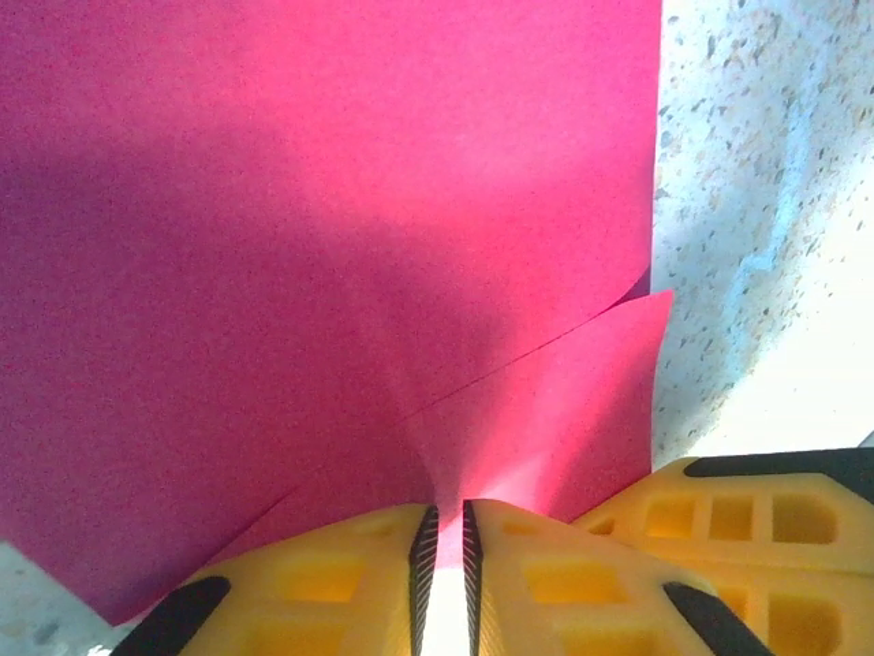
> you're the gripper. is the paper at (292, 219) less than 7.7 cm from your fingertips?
yep
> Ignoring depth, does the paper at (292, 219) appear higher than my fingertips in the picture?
yep
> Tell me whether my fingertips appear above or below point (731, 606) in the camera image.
above
